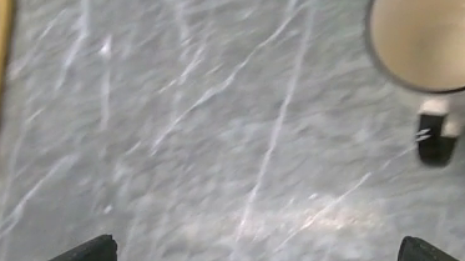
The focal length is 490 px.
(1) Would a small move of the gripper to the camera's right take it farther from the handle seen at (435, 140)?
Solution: no
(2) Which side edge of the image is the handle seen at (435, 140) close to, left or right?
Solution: right
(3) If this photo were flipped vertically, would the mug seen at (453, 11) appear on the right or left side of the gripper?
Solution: right
